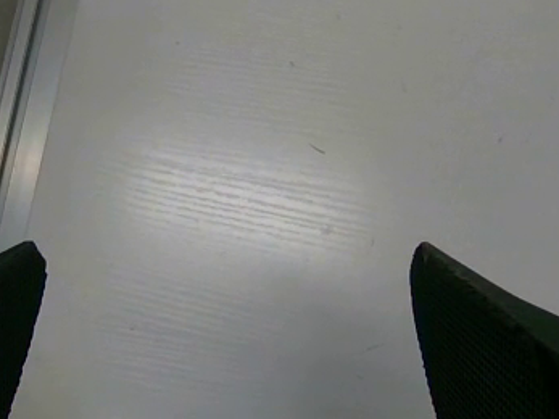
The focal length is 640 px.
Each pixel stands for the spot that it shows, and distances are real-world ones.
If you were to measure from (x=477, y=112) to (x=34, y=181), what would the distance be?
0.945 feet

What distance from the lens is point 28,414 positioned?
39.0cm

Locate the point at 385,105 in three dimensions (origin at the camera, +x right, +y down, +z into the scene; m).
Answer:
(0.068, -0.067, 0.406)

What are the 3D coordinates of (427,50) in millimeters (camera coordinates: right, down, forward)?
(95, -103, 409)

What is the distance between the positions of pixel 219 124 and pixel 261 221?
68mm

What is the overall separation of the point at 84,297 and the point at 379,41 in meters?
0.250

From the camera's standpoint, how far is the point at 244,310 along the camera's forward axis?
1.299 ft

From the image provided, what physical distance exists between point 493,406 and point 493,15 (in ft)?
1.195

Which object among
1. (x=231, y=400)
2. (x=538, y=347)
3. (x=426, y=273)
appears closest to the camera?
(x=538, y=347)

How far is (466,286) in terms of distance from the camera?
11.3 cm

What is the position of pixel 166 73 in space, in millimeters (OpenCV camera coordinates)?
(-74, -89, 408)

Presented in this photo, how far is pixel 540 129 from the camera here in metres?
0.405

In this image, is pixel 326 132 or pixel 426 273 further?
pixel 326 132

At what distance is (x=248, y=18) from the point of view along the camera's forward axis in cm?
41.1

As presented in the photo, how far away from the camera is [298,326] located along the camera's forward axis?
1.296ft

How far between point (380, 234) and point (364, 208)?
0.019 metres

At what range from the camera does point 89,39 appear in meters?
0.410

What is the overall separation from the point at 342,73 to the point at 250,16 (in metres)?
0.071

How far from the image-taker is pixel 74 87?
408 mm

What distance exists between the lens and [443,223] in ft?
1.312

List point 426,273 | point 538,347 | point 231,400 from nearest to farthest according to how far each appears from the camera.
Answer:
point 538,347 < point 426,273 < point 231,400

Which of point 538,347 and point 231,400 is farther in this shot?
point 231,400
